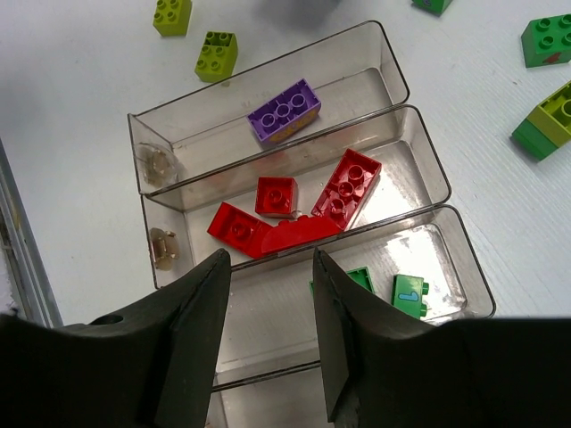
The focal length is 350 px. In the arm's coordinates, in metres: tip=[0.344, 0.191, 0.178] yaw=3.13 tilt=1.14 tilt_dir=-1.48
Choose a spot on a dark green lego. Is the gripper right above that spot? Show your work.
Dark green lego: pixel (409, 289)
Going straight down, the gripper lands at: (319, 282)
Gap right in the image ≈ 0.070 m
Gap up in the image ≈ -0.008 m
Image right, in the arm's axes = (cos(yaw), sin(yaw)) = (cos(3.13), sin(3.13)) = (-1.000, 0.012)
Image up, in the arm's axes = (-sin(yaw), cos(yaw)) = (-0.012, -1.000)
Move = gap right × image right + gap up × image up = 0.070 × (-1.000, 0.012) + (-0.008) × (-0.012, -1.000) = (-0.070, 0.009) m
Target = tip + move = (0.344, 0.191) + (-0.070, 0.009) = (0.274, 0.200) m
Distance to move = √((-0.070)² + 0.009²) = 0.071 m
Lined up (within 0.02 m)? 0.071 ≥ 0.02, so no
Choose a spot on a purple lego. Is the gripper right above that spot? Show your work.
Purple lego: pixel (294, 109)
Going straight down, the gripper lands at: (319, 282)
Gap right in the image ≈ -0.016 m
Gap up in the image ≈ 0.155 m
Image right, in the arm's axes = (cos(yaw), sin(yaw)) = (cos(3.13), sin(3.13)) = (-1.000, 0.012)
Image up, in the arm's axes = (-sin(yaw), cos(yaw)) = (-0.012, -1.000)
Move = gap right × image right + gap up × image up = -0.016 × (-1.000, 0.012) + 0.155 × (-0.012, -1.000) = (0.014, -0.155) m
Target = tip + move = (0.344, 0.191) + (0.014, -0.155) = (0.358, 0.036) m
Distance to move = √(0.014² + (-0.155)²) = 0.156 m
Lined up (within 0.02 m)? 0.156 ≥ 0.02, so no
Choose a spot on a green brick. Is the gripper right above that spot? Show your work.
Green brick: pixel (546, 37)
Going straight down, the gripper lands at: (319, 282)
Gap right in the image ≈ 0.193 m
Gap up in the image ≈ 0.190 m
Image right, in the arm's axes = (cos(yaw), sin(yaw)) = (cos(3.13), sin(3.13)) = (-1.000, 0.012)
Image up, in the arm's axes = (-sin(yaw), cos(yaw)) = (-0.012, -1.000)
Move = gap right × image right + gap up × image up = 0.193 × (-1.000, 0.012) + 0.190 × (-0.012, -1.000) = (-0.195, -0.188) m
Target = tip + move = (0.344, 0.191) + (-0.195, -0.188) = (0.149, 0.003) m
Distance to move = √((-0.195)² + (-0.188)²) = 0.271 m
Lined up (within 0.02 m)? 0.271 ≥ 0.02, so no
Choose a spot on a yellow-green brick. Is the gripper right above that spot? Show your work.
Yellow-green brick: pixel (550, 116)
Going straight down, the gripper lands at: (319, 282)
Gap right in the image ≈ 0.170 m
Gap up in the image ≈ 0.106 m
Image right, in the arm's axes = (cos(yaw), sin(yaw)) = (cos(3.13), sin(3.13)) = (-1.000, 0.012)
Image up, in the arm's axes = (-sin(yaw), cos(yaw)) = (-0.012, -1.000)
Move = gap right × image right + gap up × image up = 0.170 × (-1.000, 0.012) + 0.106 × (-0.012, -1.000) = (-0.171, -0.104) m
Target = tip + move = (0.344, 0.191) + (-0.171, -0.104) = (0.173, 0.087) m
Distance to move = √((-0.171)² + (-0.104)²) = 0.200 m
Lined up (within 0.02 m)? 0.200 ≥ 0.02, so no
